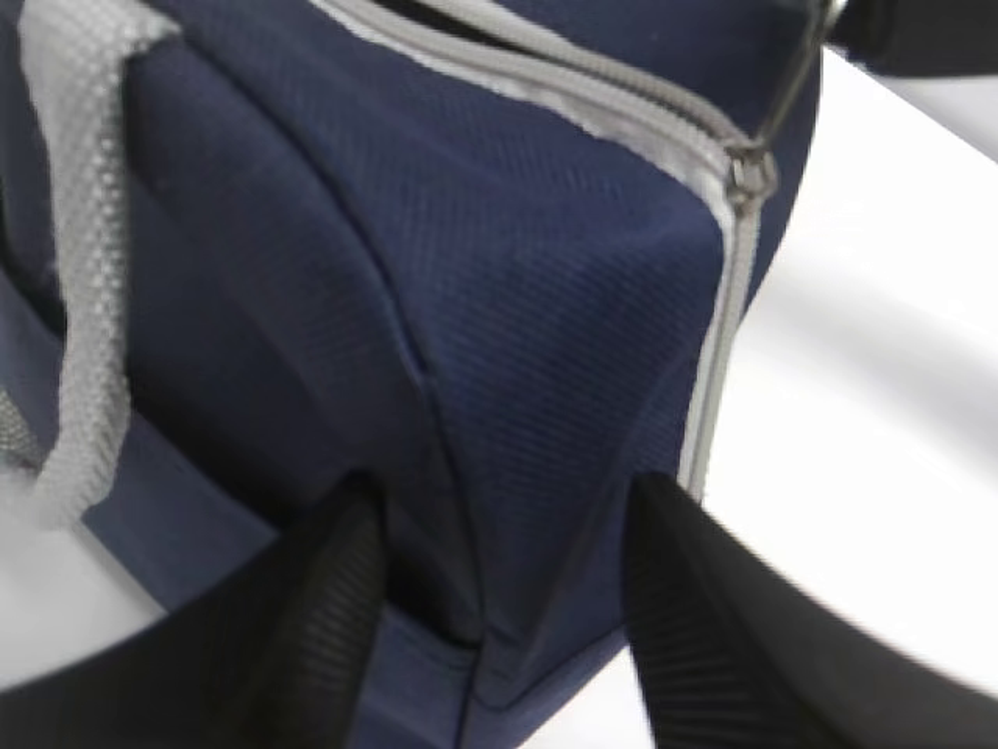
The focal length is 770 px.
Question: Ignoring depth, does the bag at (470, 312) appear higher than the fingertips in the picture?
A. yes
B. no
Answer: A

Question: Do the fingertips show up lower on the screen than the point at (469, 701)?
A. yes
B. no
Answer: B

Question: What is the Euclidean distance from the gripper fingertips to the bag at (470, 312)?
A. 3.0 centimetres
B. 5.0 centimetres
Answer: B

